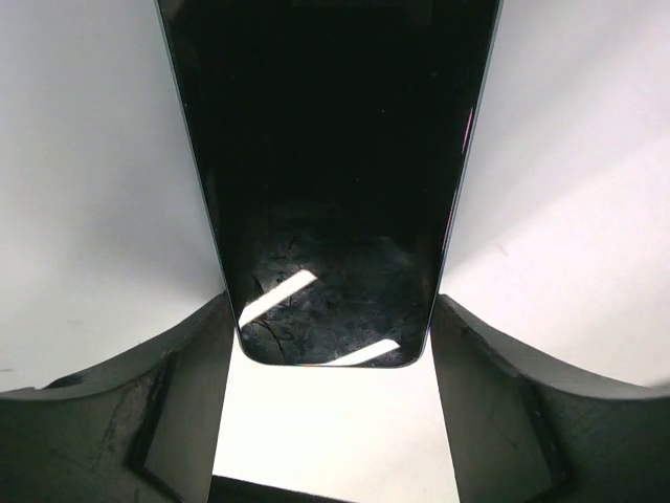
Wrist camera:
<question>How much distance separates the camera from the spot at x=414, y=17? Round it.</question>
<answer>9 centimeters</answer>
<question>How far is the spot at x=506, y=281 beyond the spot at x=322, y=312 as seen from the camera? Round it.</question>
<answer>3 centimeters</answer>
<question>The spot at x=414, y=401 from the spot at x=110, y=240, distance? Round it.</question>
<answer>17 centimeters</answer>
<question>So which is further, the spot at x=414, y=401 or the spot at x=626, y=153?</question>
<answer>the spot at x=414, y=401</answer>
